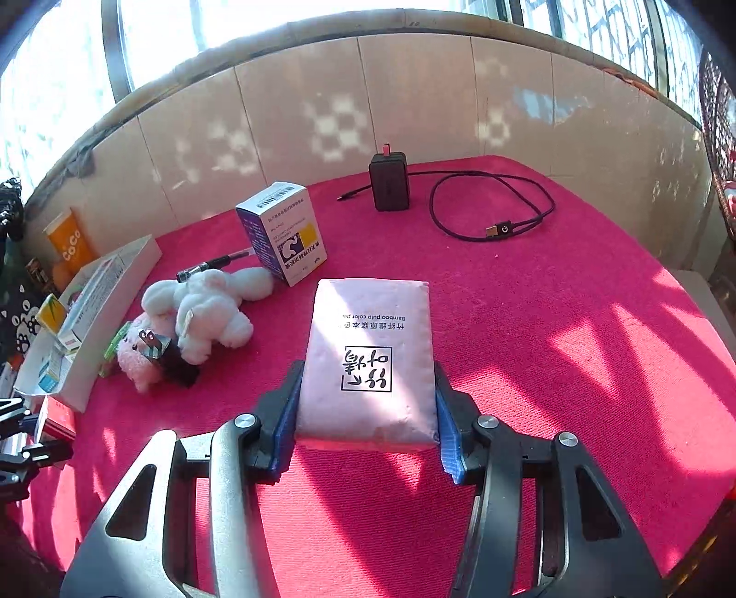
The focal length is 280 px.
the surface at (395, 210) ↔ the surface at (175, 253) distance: 34.6 cm
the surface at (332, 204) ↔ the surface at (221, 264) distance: 19.7 cm
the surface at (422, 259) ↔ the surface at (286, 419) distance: 20.2 cm
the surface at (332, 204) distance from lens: 37.8 cm
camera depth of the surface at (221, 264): 23.2 cm
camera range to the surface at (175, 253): 37.8 cm
